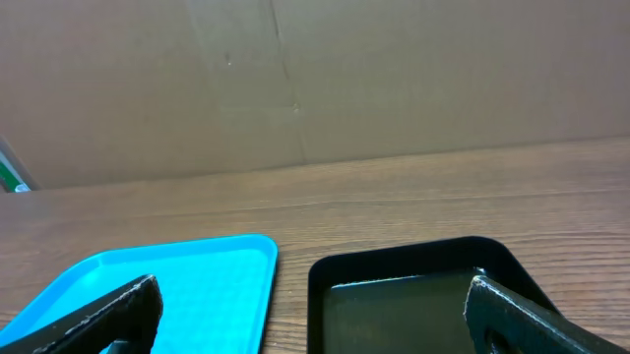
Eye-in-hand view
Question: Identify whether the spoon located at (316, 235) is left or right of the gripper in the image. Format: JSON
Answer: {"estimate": null}

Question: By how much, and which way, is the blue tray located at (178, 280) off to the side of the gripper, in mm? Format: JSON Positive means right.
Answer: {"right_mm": -168}

